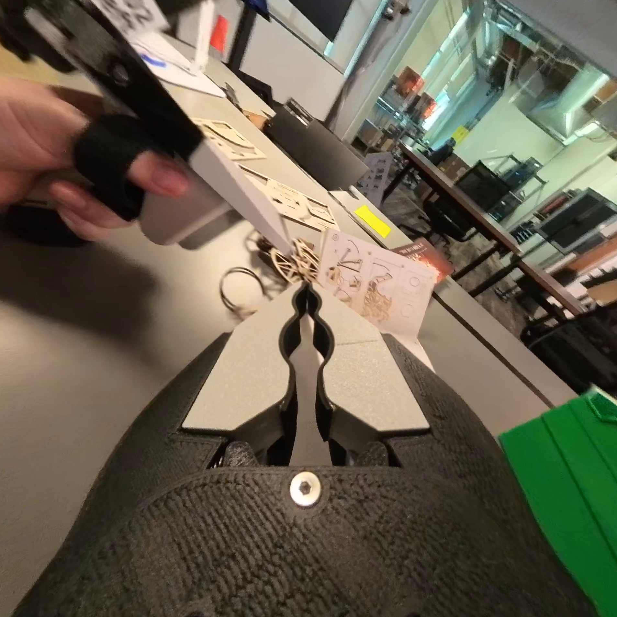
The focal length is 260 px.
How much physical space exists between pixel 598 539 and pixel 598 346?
1977 mm

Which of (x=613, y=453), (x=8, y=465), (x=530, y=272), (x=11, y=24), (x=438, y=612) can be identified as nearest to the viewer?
(x=438, y=612)

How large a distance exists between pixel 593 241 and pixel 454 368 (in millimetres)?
4432

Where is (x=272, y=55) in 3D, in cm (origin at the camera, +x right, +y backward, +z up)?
(-43.8, -312.9, 304.5)

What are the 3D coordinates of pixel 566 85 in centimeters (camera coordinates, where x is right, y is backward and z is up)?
(429.3, -432.5, 369.7)

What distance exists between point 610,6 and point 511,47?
7.307 ft

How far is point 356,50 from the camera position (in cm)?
400.2

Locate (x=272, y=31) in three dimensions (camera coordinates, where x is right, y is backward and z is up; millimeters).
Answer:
(-406, -2925, 3121)

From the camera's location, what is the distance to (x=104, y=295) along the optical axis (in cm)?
16.0

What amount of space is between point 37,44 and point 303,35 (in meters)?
4.51

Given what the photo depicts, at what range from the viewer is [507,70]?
4.80 metres

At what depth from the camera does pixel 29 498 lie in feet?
0.32

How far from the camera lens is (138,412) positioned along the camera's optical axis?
133 millimetres

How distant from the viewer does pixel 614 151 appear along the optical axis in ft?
13.88

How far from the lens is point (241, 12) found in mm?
1381

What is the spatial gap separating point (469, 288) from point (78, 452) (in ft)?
12.49

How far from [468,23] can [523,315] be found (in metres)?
5.42

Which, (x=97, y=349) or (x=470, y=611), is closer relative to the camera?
(x=470, y=611)

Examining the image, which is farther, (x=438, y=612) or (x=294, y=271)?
(x=294, y=271)

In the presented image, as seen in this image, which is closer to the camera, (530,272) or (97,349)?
(97,349)

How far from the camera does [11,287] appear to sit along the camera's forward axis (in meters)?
0.14

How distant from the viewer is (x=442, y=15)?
14.278ft

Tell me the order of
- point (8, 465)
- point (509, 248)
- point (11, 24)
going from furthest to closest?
point (509, 248) → point (11, 24) → point (8, 465)
